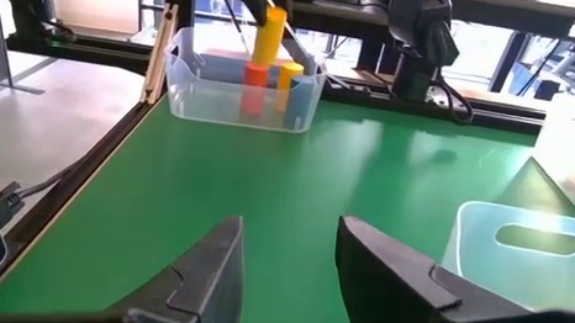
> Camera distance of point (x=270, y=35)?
44 centimeters.
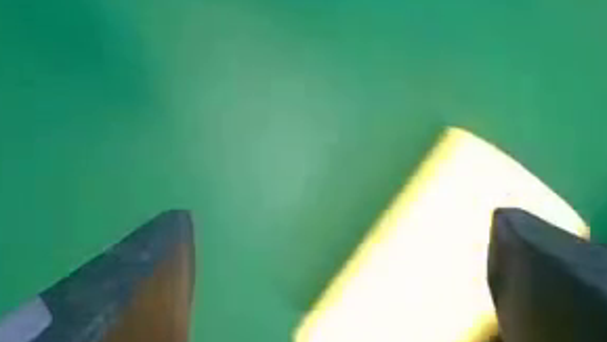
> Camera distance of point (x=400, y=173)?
16 centimeters.
